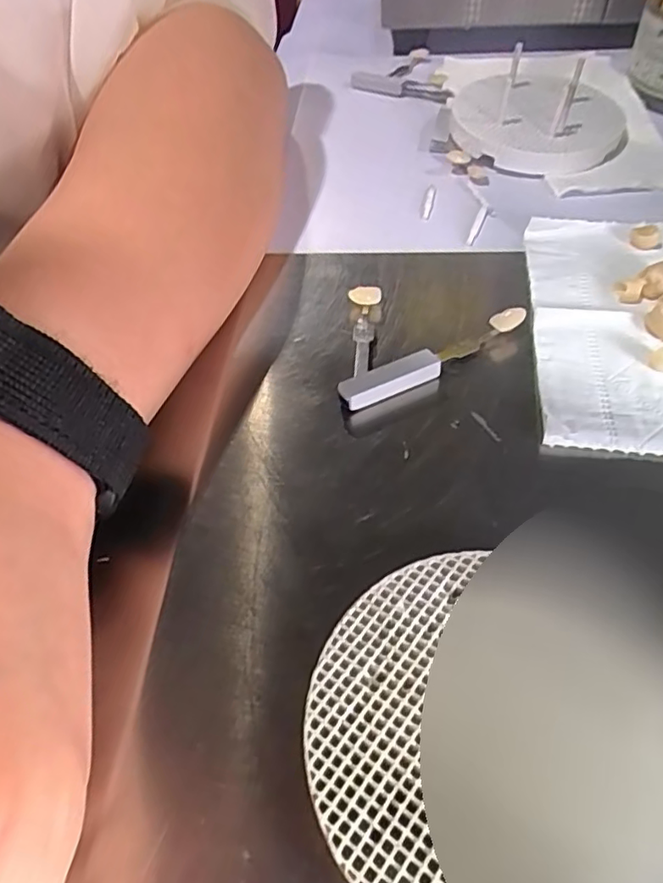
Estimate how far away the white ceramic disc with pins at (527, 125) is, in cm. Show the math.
Edges: (451, 120), (625, 131)
Actual size ≈ 8.1 cm
Size in the image = √((625 − 451)² + (131 − 120)²) = 174 px
Focal length ≈ 600 px
Depth = focal length × actual size ÷ size in the image = 600 × 8.1 ÷ 174 = 27.9 cm
